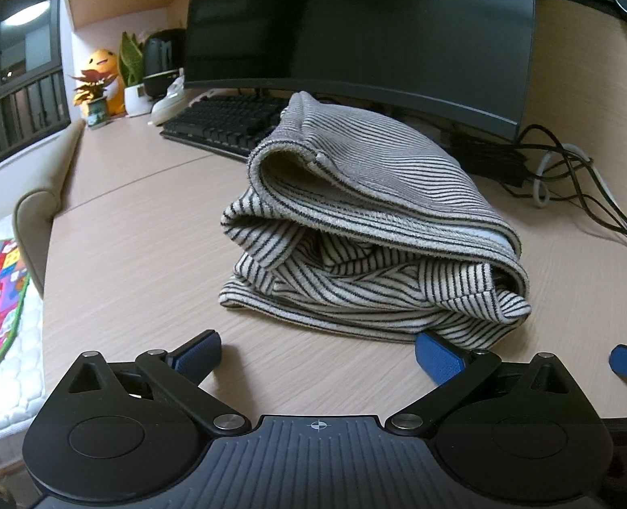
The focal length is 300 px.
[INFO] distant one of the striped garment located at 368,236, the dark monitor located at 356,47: the dark monitor
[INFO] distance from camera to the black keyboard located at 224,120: 41.8 centimetres
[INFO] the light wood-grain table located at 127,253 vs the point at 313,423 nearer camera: the point at 313,423
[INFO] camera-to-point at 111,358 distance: 13.7 centimetres
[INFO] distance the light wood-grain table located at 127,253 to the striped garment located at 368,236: 20.4 centimetres
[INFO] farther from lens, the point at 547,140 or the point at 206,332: the point at 547,140
